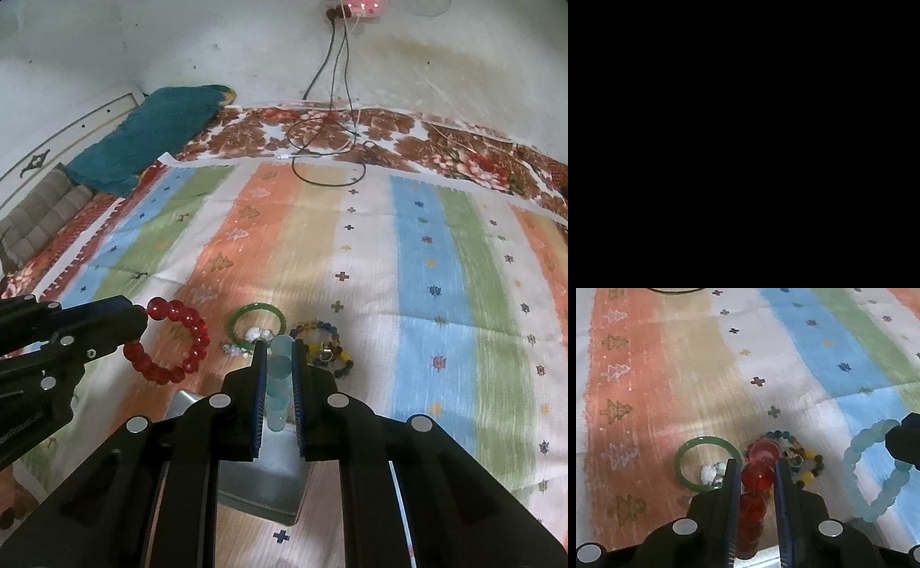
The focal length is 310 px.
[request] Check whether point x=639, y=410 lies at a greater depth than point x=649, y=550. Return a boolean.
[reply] true
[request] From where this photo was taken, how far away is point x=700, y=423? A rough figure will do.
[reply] 0.37 metres
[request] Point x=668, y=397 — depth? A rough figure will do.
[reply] 0.38 metres
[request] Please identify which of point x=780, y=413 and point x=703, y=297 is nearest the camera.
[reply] point x=780, y=413
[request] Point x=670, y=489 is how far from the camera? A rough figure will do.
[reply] 0.31 metres
